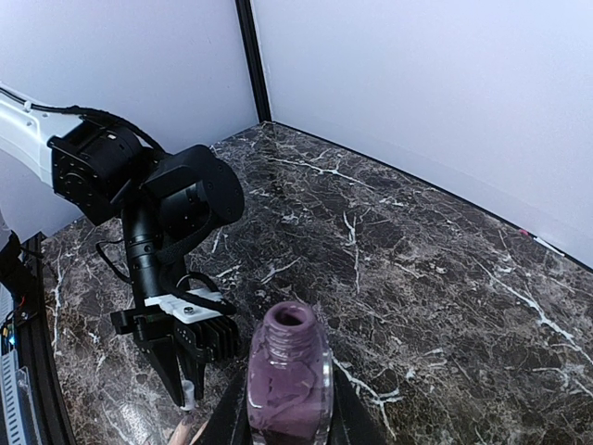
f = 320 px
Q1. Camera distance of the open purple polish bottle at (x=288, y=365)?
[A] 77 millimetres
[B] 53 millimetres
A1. A

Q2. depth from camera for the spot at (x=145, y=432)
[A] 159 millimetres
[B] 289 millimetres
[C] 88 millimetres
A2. B

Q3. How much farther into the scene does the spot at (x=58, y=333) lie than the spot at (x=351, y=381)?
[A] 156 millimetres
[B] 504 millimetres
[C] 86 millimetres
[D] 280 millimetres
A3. C

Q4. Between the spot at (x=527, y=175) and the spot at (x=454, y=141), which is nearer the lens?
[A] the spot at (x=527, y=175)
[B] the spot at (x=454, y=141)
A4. A

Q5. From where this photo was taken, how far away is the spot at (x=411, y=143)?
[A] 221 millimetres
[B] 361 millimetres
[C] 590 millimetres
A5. C

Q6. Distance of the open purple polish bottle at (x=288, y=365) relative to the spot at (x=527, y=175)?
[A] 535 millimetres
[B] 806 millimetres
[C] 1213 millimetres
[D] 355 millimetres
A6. A

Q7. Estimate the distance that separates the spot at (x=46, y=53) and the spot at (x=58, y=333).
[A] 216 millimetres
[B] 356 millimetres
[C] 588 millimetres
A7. C

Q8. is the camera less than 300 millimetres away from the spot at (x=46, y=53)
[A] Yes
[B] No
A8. B

